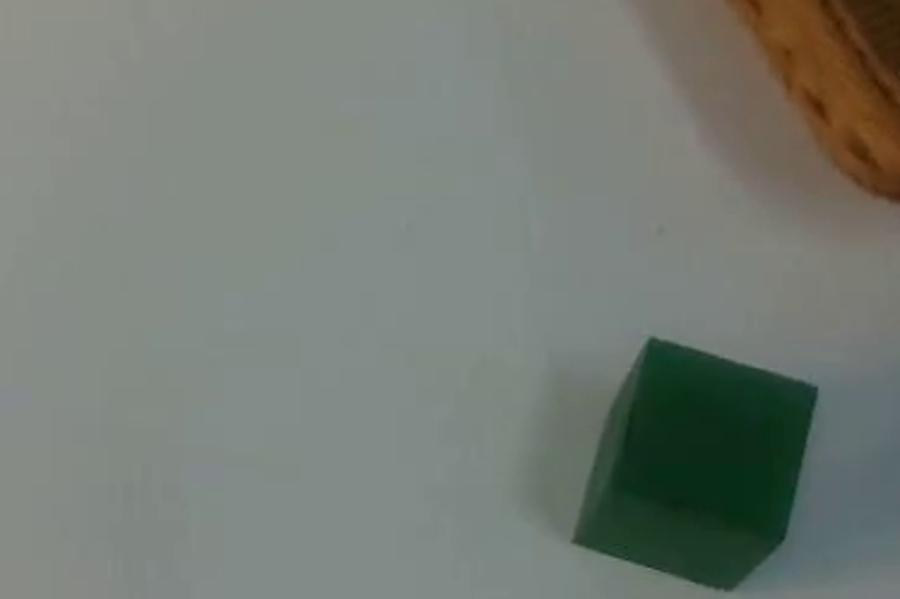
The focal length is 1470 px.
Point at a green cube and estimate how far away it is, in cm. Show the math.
Location: (699, 463)
Opposite edges: (666, 574), (730, 362)
Size in pixels = √((730 - 666)² + (574 - 362)²) = 221 px
Actual size ≈ 6.5 cm
Distance from the camera = focal length × actual size / size in pixels = 1470 × 6.5 / 221 = 43.2 cm
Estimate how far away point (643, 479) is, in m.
0.40
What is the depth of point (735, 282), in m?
0.48
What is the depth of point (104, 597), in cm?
42.2
